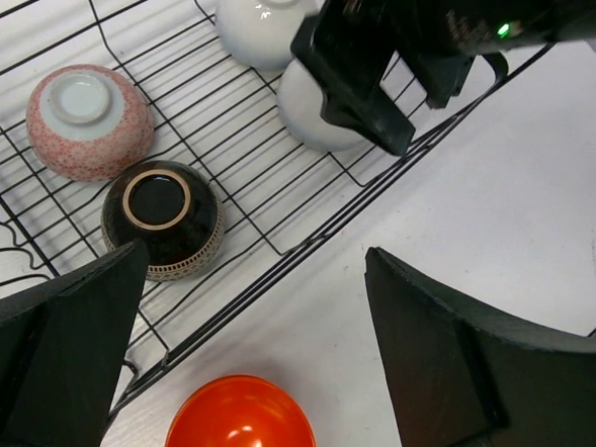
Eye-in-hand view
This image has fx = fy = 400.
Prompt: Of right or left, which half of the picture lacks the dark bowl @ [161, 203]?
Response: right

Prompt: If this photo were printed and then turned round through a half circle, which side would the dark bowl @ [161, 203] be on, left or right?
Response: right

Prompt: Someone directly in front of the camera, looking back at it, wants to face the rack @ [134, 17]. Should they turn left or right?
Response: right

